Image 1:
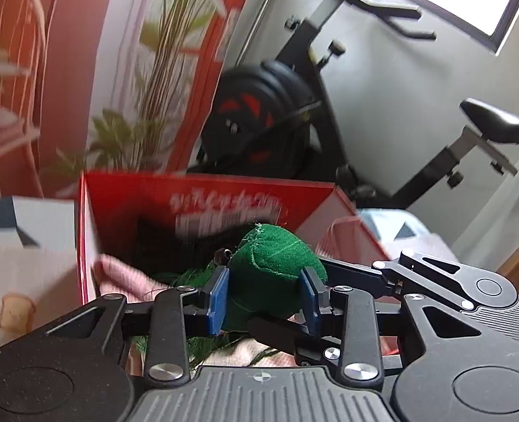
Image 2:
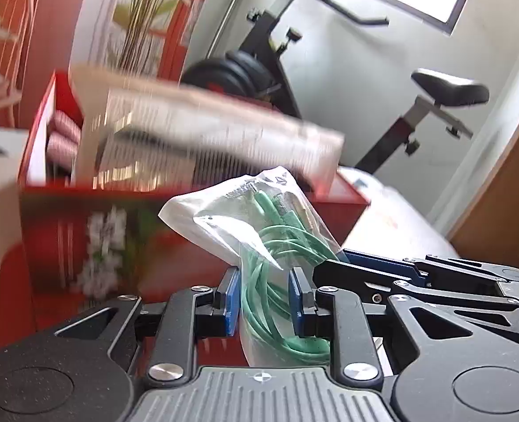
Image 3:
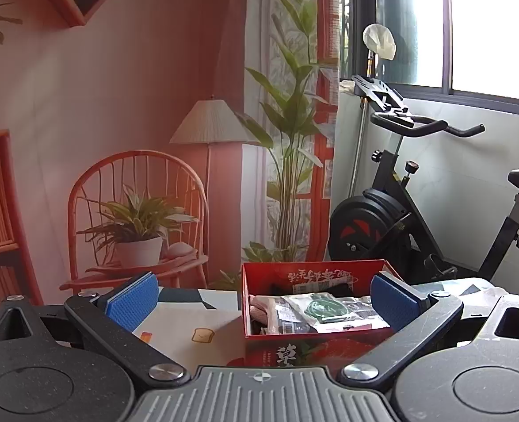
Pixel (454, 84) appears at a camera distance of 134.6 centimetres.
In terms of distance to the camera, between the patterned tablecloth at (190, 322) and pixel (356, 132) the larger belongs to pixel (356, 132).
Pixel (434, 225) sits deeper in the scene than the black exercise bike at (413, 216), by 19.8 centimetres.
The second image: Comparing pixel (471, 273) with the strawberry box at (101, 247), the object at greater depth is the strawberry box at (101, 247).
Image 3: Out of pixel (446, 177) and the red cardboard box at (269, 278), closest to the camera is the red cardboard box at (269, 278).
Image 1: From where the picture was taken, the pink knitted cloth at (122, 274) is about 24.5 centimetres away.
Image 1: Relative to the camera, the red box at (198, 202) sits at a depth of 35.1 centimetres.
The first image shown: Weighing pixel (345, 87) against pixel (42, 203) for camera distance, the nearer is pixel (42, 203).
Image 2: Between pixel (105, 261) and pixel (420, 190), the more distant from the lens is pixel (420, 190).
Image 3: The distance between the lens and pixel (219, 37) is 83.0 centimetres.
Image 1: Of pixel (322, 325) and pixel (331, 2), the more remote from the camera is pixel (331, 2).
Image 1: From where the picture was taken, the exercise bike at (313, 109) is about 99.7 centimetres away.
